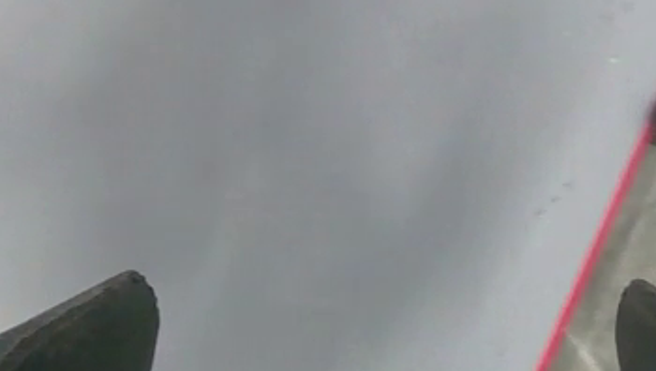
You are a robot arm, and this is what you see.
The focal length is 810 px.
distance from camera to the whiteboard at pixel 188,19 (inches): 7.7
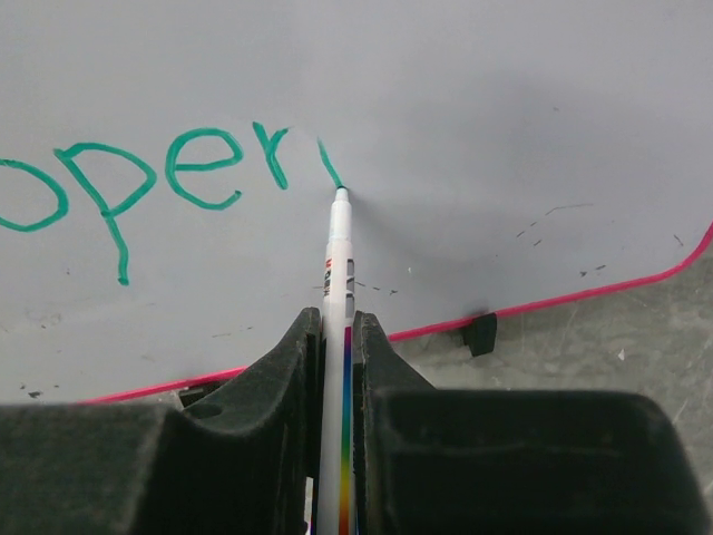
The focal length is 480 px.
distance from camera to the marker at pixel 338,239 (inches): 6.6
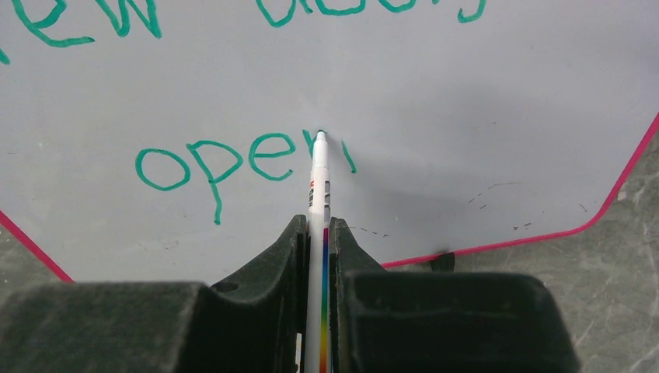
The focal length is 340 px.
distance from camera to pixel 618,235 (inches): 12.6
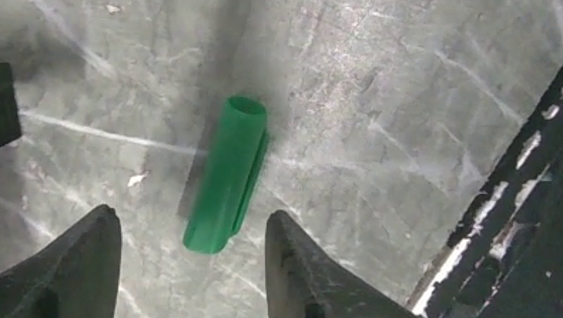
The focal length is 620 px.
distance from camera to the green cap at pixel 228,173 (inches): 6.1
